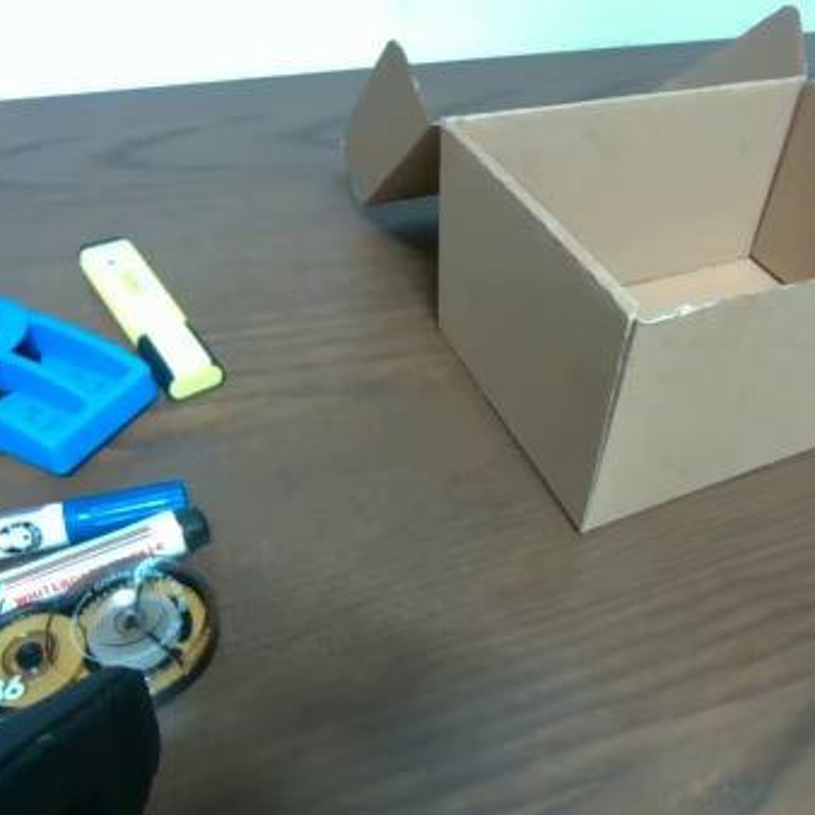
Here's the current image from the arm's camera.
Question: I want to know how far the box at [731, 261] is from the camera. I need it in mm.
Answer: 431 millimetres

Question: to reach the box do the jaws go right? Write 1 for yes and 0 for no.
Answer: 1

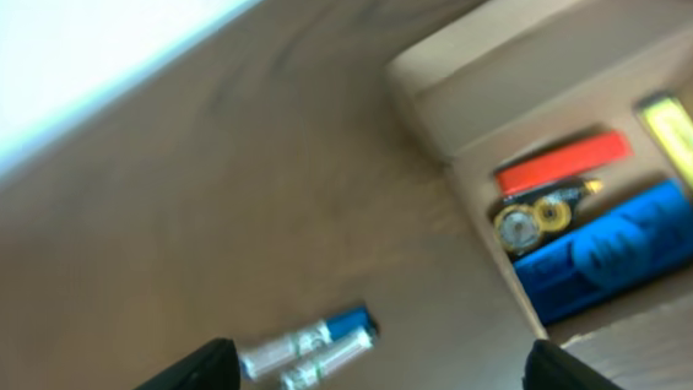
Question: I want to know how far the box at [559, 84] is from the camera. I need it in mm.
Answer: 268 millimetres

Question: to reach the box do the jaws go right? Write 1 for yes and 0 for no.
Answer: 1

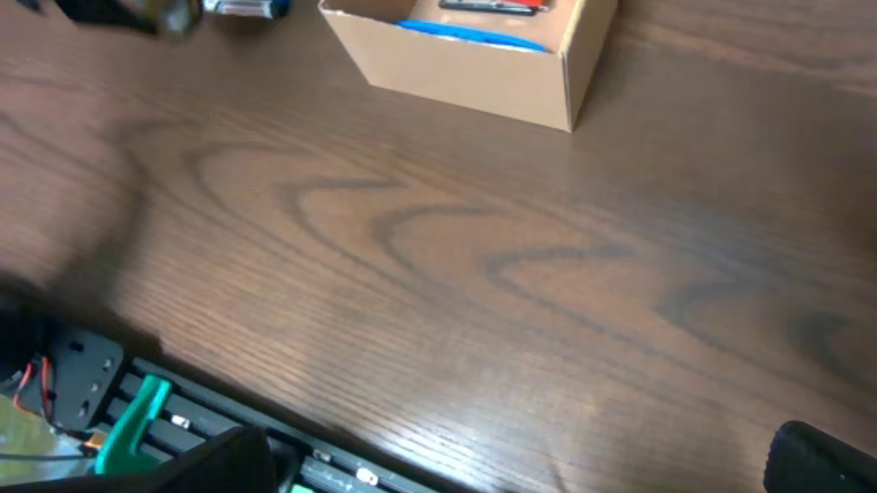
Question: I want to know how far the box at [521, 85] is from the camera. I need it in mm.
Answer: 389 millimetres

